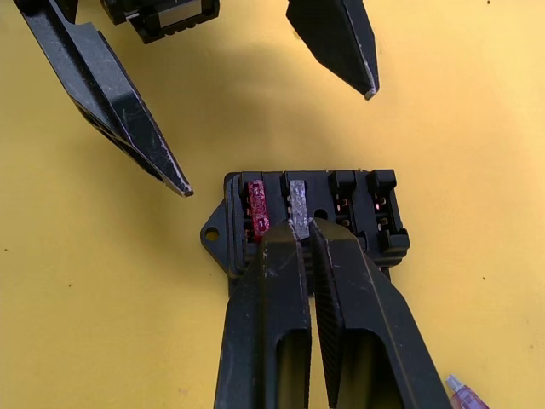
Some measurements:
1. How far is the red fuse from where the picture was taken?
Looks like 119 mm.
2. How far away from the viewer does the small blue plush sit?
I'd need a view that shows the small blue plush, and this one doesn't.
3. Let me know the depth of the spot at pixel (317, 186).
Approximately 127 mm.
